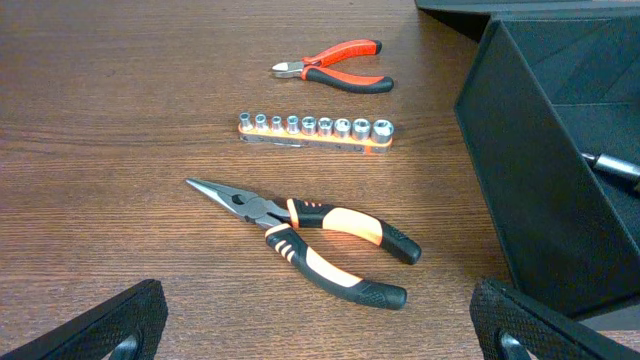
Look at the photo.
Forward distance along the approach axis, fingertips to the orange socket rail located at (315,130)?
[A] 11 cm
[B] 41 cm
[C] 27 cm
[D] 17 cm
D
